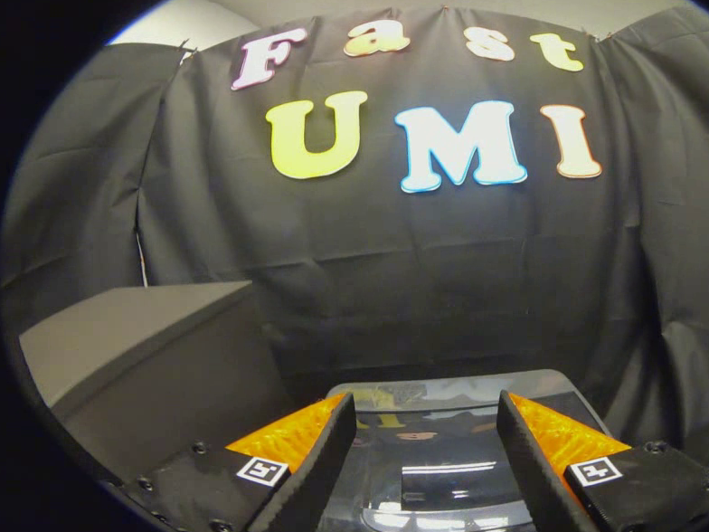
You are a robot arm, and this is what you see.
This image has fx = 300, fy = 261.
- depth of the black cloth wall near x=435, y=261 (cm): 79.1
- point-to-point distance the spot at pixel x=520, y=159–the black cloth wall near x=435, y=261 (cm): 42.2
- the spot at pixel x=290, y=321 range from camera (cm): 90.5
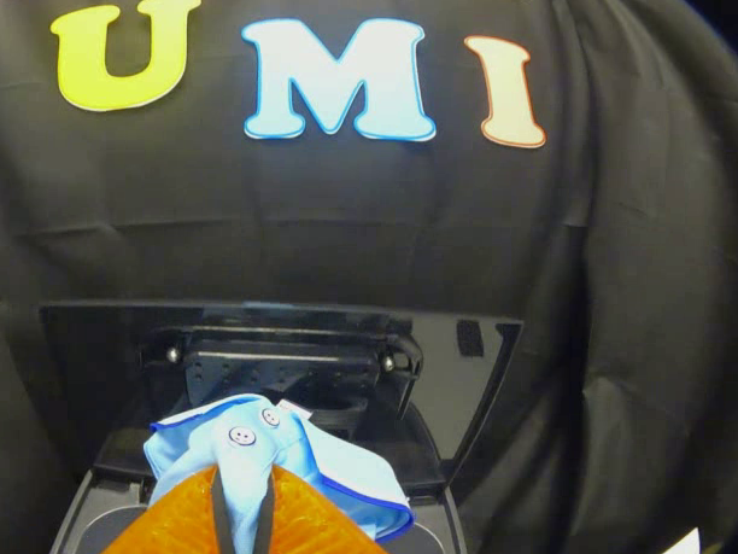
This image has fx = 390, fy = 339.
- depth of the dark washing machine near x=83, y=519 (cm): 23.0
- point-to-point distance the dark washing machine near x=83, y=519–the spot at pixel x=415, y=272 (cm): 72.7
- the spot at pixel x=176, y=105 range from camera (cm): 61.4
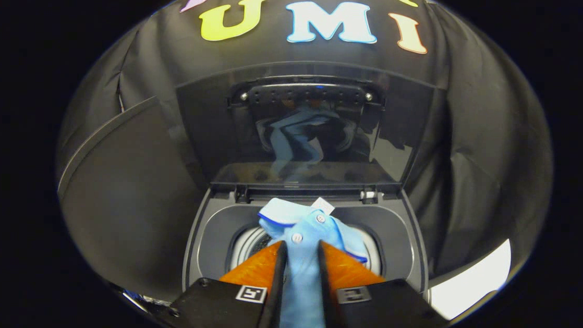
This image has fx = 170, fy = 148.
- depth of the top-loading washing machine near x=208, y=227 (cm): 25.9
- point-to-point distance the top-loading washing machine near x=208, y=227–the spot at pixel x=318, y=60 (cm): 70.1
- the spot at pixel x=397, y=250 range from camera (cm): 20.9
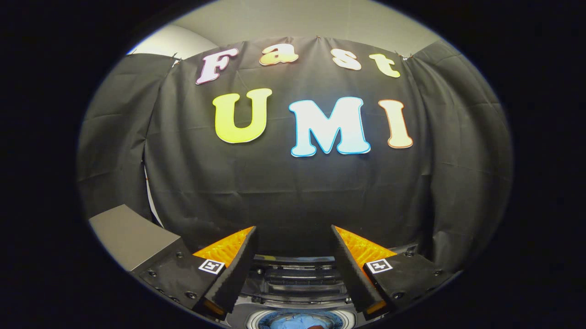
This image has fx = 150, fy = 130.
- depth of the spot at pixel x=308, y=163 (cm): 65.0
- point-to-point distance the spot at pixel x=257, y=97–the spot at pixel x=367, y=119 (cm): 54.6
- the spot at pixel x=413, y=128 range from camera (cm): 58.8
